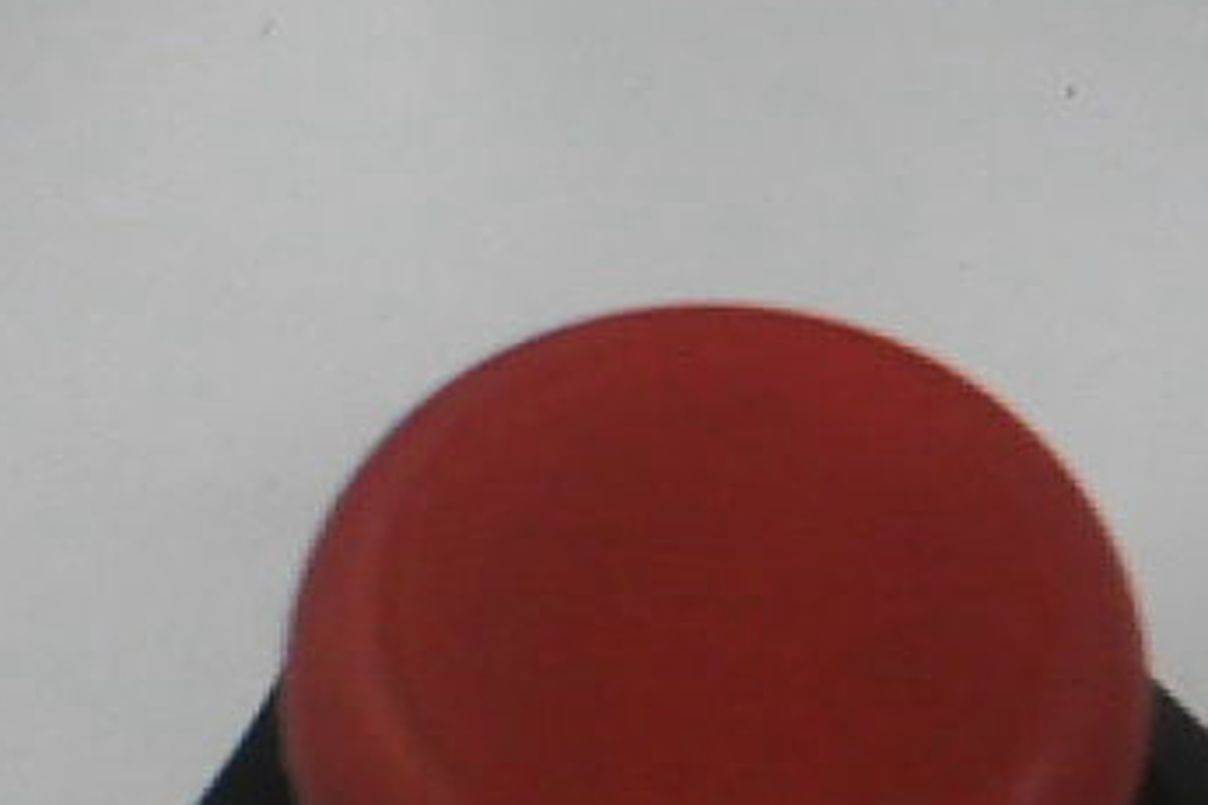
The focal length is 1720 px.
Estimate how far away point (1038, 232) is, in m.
0.201
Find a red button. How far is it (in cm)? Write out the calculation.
Pixel: (719, 687)
Endpoints: (285, 687), (1146, 687)
Size in the image = 1146 - 285 = 861 px
Actual size ~ 3.8 cm
Distance from the camera = focal length * actual size / size in the image = 1720 * 3.8 / 861 = 7.6 cm
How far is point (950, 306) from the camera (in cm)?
19.1
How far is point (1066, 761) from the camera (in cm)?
7.3
